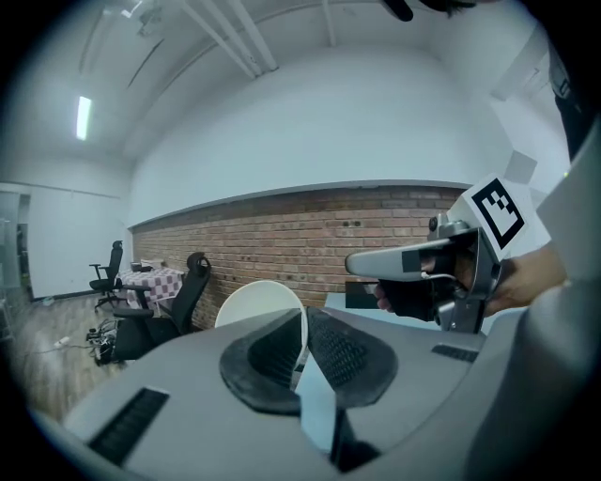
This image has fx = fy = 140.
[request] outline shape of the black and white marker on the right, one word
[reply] square
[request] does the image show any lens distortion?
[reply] yes, strong fisheye distortion
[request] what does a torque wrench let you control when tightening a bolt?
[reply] the tightening torque
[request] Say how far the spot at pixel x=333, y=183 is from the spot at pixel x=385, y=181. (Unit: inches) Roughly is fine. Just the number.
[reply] 12
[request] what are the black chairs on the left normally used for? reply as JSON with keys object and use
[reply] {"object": "black chair", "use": "sitting"}
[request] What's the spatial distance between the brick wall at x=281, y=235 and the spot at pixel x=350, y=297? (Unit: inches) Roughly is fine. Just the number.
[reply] 24
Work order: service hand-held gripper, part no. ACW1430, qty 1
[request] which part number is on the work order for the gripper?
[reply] The part number on the work order is ACW1430.
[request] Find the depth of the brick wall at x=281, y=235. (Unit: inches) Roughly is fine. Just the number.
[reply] 39
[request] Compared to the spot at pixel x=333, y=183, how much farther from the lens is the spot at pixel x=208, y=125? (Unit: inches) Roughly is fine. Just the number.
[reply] 11
